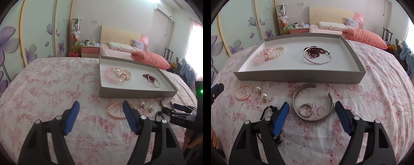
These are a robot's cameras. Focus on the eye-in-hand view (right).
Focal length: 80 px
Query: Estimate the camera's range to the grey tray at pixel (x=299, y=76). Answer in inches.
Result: It's about 5.3 inches away.
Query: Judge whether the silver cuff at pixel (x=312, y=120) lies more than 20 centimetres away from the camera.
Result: Nope
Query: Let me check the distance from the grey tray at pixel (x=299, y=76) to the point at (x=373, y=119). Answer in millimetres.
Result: Approximately 157 millimetres.
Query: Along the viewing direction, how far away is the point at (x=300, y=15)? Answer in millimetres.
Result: About 1418 millimetres from the camera.
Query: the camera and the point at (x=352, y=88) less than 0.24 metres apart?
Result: Yep
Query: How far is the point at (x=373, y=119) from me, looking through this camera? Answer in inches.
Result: Somewhere near 3.8 inches.
